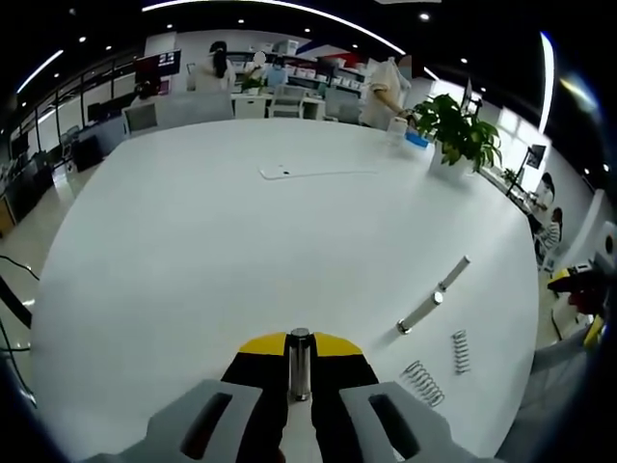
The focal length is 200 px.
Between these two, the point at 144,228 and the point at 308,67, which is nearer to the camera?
the point at 144,228

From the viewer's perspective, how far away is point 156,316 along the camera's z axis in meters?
0.145

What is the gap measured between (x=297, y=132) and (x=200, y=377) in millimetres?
744

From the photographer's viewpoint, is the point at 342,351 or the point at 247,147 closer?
the point at 342,351

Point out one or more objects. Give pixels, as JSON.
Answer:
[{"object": "held pin", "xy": [300, 363]}]

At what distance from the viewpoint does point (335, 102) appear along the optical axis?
1.914 m

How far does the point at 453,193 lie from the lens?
533 millimetres

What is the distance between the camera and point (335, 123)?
3.151ft

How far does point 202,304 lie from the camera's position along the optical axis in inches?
6.60

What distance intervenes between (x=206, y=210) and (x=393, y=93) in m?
1.561

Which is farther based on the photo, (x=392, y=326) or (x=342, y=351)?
(x=392, y=326)

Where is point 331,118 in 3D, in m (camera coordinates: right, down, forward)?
(0.288, -1.291, 1.858)

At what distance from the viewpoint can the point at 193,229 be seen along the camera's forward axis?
236mm

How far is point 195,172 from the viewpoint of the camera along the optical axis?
35.1cm

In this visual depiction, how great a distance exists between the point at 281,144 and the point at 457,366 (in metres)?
0.610

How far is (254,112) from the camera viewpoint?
7.456 feet

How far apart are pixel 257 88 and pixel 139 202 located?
3.362 m

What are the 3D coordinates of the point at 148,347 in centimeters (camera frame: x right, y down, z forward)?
(-13.6, 9.4, 12.2)
